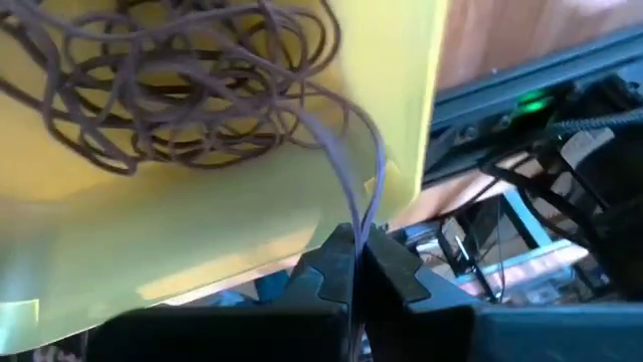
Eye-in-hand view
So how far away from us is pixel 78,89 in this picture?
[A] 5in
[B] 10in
[A]
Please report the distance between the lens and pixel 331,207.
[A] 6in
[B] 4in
[A]
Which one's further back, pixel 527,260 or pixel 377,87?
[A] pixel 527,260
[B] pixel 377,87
[A]
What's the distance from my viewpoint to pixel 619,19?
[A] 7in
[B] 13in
[A]
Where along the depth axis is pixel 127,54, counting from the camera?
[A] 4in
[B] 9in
[A]
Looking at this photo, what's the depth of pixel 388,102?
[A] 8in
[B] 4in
[B]
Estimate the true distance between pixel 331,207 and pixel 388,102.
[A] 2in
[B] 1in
[A]
